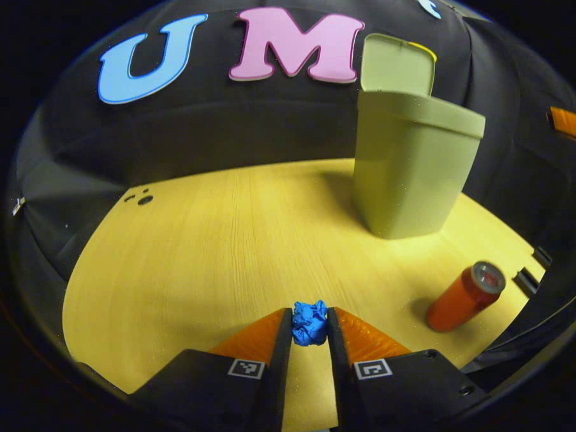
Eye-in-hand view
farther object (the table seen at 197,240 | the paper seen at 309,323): The table
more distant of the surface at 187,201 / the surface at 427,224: The surface at 187,201
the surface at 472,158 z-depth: 22.9 centimetres
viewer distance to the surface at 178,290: 26.4 centimetres
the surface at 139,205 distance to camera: 49.0 centimetres
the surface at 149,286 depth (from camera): 26.4 centimetres
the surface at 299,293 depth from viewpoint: 26.0 centimetres
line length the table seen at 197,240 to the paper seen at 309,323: 31.1 centimetres
